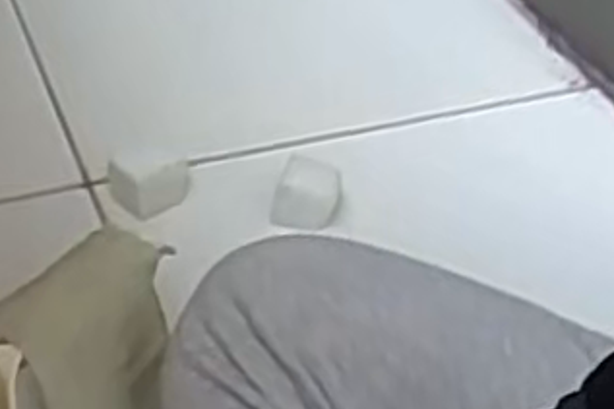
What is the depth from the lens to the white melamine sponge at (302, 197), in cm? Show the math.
Edge pixels: (304, 154), (304, 231)
Actual size across the line of sight ≈ 5.1 cm
Size in the image = 231 - 154 = 77 px
Focal length ≈ 1300 px
Distance = focal length · actual size / size in the image = 1300 · 5.1 / 77 = 86.1 cm
